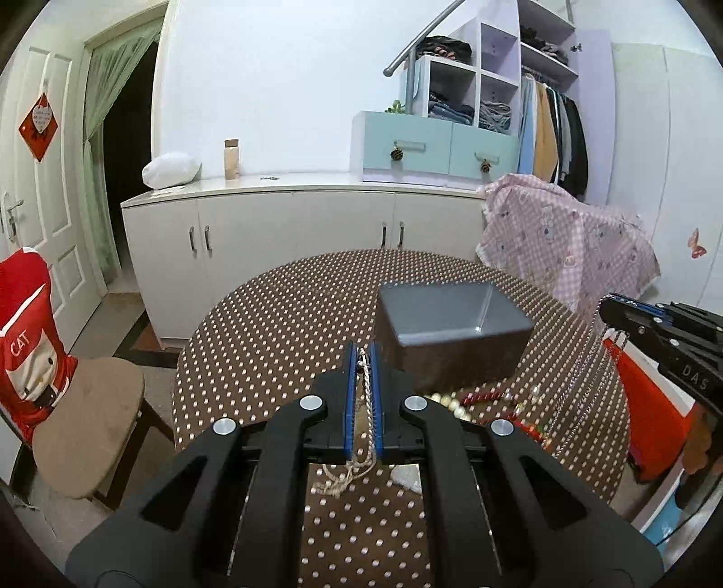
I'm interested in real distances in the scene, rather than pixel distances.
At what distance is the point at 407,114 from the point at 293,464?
1201 mm

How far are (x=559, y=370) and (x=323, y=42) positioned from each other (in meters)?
1.566

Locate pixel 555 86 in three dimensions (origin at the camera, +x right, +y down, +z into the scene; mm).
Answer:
(1154, -1162, 1061)

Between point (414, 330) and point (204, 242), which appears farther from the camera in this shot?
point (204, 242)

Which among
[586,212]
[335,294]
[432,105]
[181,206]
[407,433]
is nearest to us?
[407,433]

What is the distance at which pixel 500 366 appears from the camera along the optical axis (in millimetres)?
240

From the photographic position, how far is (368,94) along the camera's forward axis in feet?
3.890

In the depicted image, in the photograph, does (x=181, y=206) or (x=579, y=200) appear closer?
(x=181, y=206)

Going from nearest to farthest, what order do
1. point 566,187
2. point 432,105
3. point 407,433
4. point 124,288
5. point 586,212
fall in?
point 407,433 < point 586,212 < point 432,105 < point 566,187 < point 124,288

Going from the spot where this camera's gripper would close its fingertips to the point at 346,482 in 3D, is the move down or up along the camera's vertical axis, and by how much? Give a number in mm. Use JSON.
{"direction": "down", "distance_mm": 107}

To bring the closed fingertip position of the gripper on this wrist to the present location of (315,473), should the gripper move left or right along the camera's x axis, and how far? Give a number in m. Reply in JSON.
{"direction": "left", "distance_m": 0.034}

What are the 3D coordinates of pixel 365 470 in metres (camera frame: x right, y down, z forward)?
(0.002, 0.138, 0.169)

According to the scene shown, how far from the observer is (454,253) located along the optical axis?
114.2 centimetres

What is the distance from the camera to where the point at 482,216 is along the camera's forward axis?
3.554 feet

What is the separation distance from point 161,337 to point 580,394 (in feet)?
5.049

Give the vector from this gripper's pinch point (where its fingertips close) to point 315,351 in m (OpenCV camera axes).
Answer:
(-0.051, 0.040, 0.156)

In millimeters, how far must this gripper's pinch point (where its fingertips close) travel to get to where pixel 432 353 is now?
101

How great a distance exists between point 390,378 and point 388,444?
2.8cm

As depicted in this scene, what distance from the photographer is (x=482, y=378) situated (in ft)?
0.798

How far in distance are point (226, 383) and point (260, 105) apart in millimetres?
1378

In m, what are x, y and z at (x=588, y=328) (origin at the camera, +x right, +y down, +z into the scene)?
(0.349, 0.075, 0.324)

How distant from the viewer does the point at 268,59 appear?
1.017m

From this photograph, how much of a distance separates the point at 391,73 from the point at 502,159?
0.613 meters

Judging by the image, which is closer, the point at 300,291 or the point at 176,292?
the point at 300,291

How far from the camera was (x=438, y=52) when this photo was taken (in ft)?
2.855

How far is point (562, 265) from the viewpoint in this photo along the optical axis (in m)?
0.726

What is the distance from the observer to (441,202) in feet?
3.395
